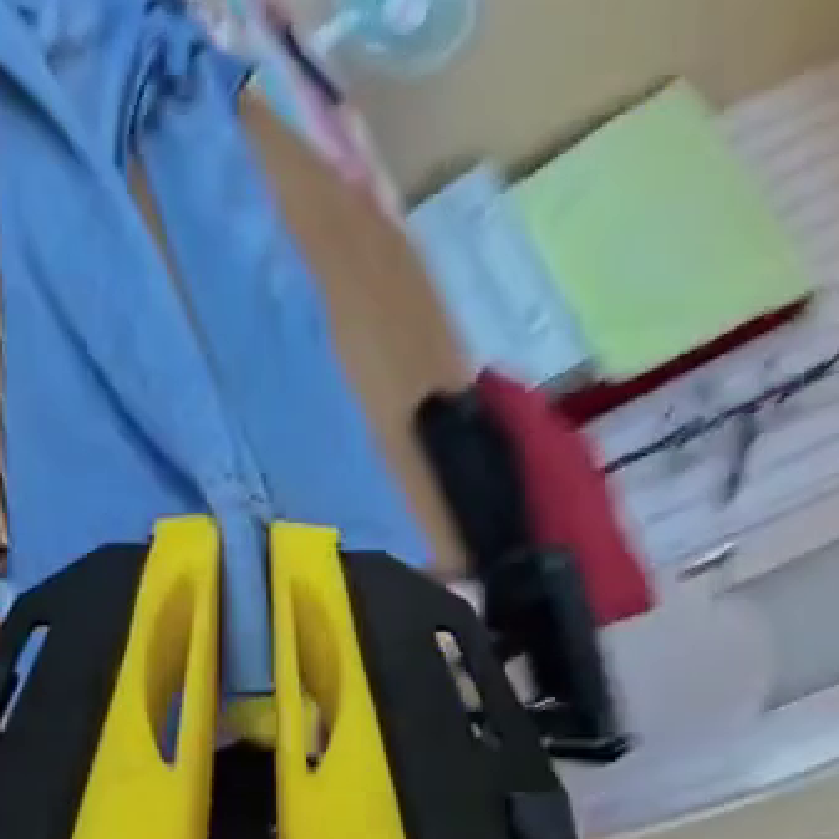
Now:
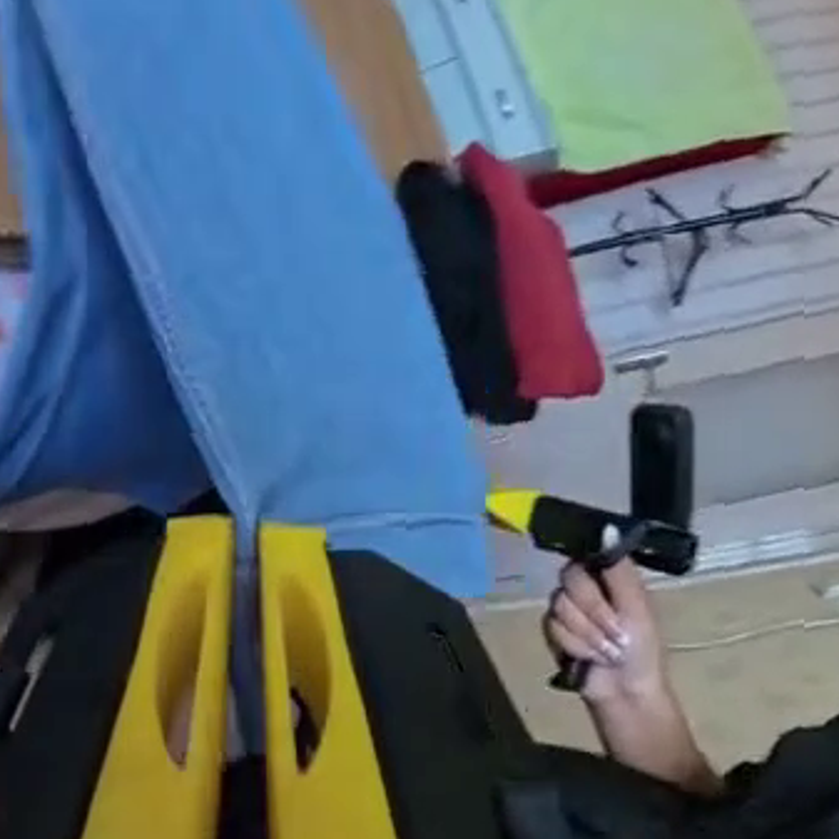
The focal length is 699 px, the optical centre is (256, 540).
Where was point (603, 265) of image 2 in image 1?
[654, 469]
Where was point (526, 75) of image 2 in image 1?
[556, 290]
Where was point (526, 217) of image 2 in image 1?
[544, 426]
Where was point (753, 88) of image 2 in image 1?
[773, 252]
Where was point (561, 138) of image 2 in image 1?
[597, 347]
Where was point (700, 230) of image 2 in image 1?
[748, 413]
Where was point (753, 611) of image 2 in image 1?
out of view
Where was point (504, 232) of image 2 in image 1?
[522, 448]
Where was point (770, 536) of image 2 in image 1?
out of view
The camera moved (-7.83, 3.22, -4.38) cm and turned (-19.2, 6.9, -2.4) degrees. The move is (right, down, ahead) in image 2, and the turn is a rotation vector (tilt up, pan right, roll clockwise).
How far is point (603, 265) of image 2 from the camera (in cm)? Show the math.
In image 1: (654, 469)
Lens distortion: too large to triangulate
Depth by eye ~ 215.6 cm
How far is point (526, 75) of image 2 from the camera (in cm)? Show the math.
In image 1: (556, 290)
Lens distortion: too large to triangulate
Depth by eye ~ 184.3 cm
